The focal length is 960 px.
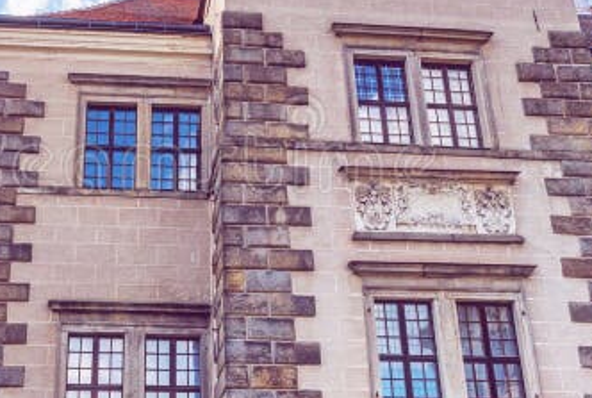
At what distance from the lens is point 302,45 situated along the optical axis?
14339 mm

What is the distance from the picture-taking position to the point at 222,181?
13030mm

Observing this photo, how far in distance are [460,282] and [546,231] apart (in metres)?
1.56

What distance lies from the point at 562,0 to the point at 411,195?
4606mm

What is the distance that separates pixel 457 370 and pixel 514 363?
0.85 m

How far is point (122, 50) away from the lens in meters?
15.3

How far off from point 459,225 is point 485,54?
302 cm

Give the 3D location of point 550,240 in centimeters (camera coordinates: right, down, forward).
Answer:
(348, 55, 1372)

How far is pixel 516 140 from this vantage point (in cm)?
1437

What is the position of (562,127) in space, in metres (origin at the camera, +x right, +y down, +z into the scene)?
(3.91, -1.07, 14.60)

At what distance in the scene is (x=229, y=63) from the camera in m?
13.8

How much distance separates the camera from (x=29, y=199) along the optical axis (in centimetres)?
1399

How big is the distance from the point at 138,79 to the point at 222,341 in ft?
15.9

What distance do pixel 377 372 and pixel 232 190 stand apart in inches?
119

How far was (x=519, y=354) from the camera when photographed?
1310 centimetres

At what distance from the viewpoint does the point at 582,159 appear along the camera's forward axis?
567 inches

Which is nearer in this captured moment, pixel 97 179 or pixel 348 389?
pixel 348 389

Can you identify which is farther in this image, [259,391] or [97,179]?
[97,179]

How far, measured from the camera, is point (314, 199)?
13247 millimetres

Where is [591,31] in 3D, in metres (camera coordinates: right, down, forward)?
(5.75, -3.31, 19.34)
